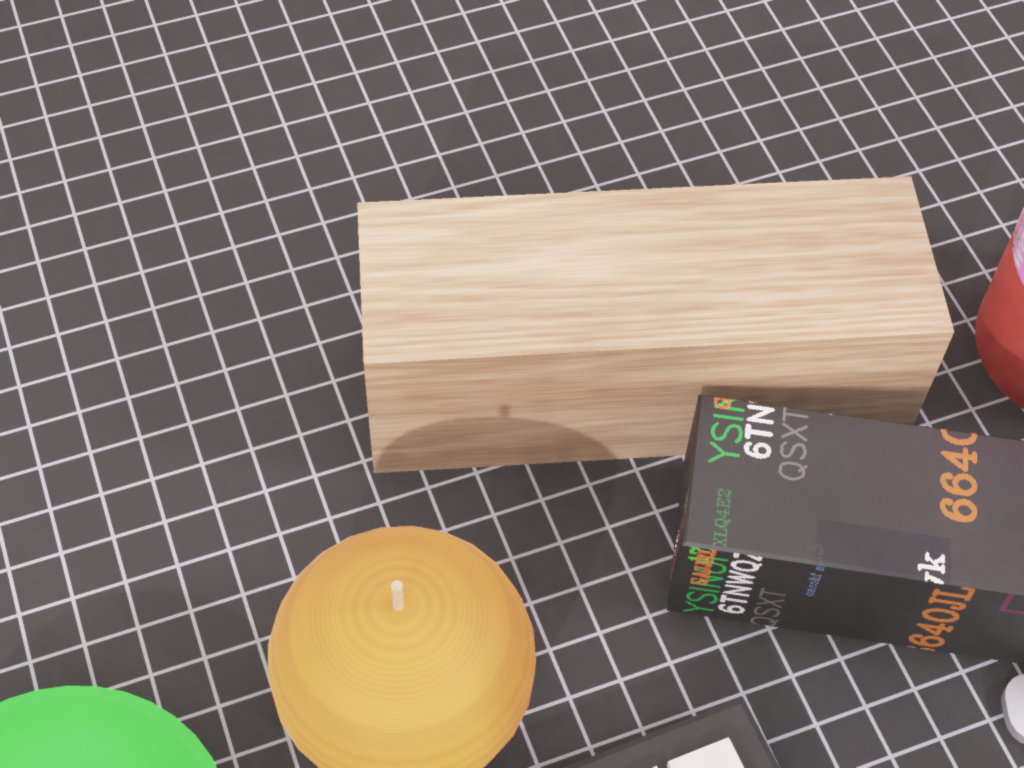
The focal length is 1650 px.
<question>Let me check the distance from the point at 41,8 to the block @ 638,316. Report lengths in inches.</question>
<answer>Around 9.9 inches.</answer>
<question>Tell me the distance from the camera to the block @ 638,316. Report lengths in inches.</question>
<answer>Around 16.4 inches.</answer>
<question>Let me know whether the point at 461,706 is farther from the camera than 9.1 inches.</question>
<answer>Yes.</answer>
<question>From the point at 679,589, how far is the point at 617,322? Report lengths in inches.</question>
<answer>Around 2.7 inches.</answer>
<question>For this image, determine the depth of the point at 292,611. Report lengths in inches.</question>
<answer>Around 14.8 inches.</answer>
<question>As seen in the photo, which lies farther from the camera: the point at 41,8 or the point at 679,589?</question>
<answer>The point at 41,8.</answer>
<question>Is the point at 702,204 more than 30 inches from where the picture was taken?</question>
<answer>No.</answer>
<question>8 inches: is the point at 617,322 farther than that from the camera?</question>
<answer>Yes.</answer>
